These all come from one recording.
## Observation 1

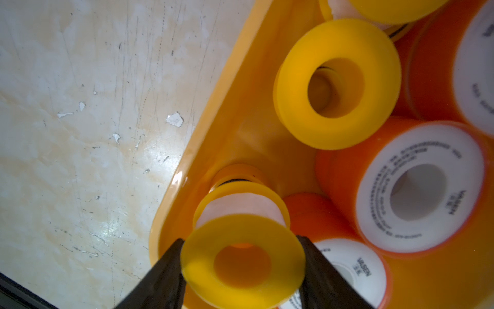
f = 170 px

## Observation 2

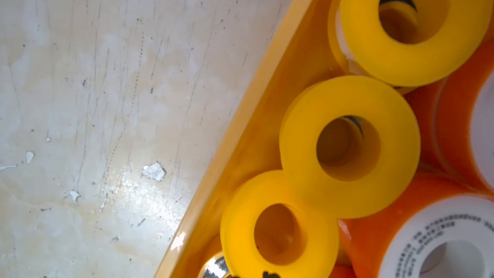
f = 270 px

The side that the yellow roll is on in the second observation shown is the right.
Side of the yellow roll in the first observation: right.
